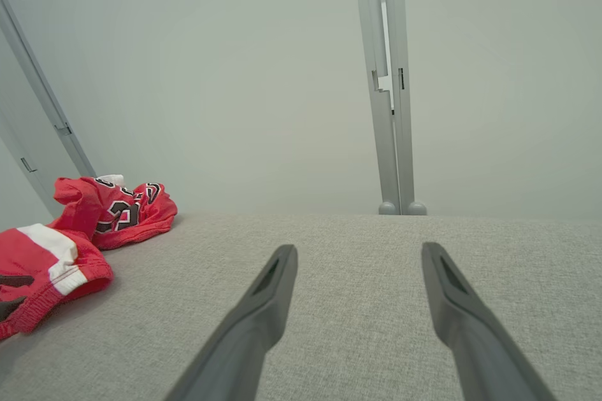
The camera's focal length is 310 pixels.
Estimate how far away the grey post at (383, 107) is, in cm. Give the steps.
Physical size ≈ 7.3 cm
Edge pixels: (370, 109), (409, 105)
Apparent size = sqrt((409 - 370)^2 + (109 - 105)^2) = 39 px
Distance = focal length * physical size / apparent size = 310 * 7.3 / 39 = 58.0 cm
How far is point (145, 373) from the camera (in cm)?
21.1
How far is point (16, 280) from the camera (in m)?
0.253
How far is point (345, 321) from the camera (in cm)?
22.4
